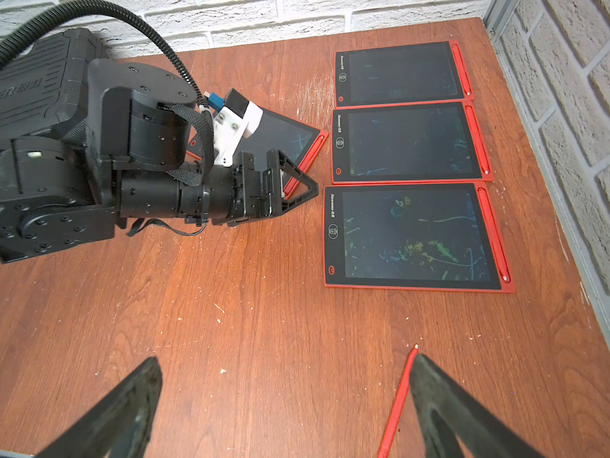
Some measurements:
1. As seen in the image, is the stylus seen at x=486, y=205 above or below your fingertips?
above
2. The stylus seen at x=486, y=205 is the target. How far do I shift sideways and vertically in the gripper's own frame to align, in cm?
right: 26.7cm, down: 4.5cm
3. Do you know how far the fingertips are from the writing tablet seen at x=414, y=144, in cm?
~40.3cm
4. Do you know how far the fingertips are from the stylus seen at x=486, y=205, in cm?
~37.8cm
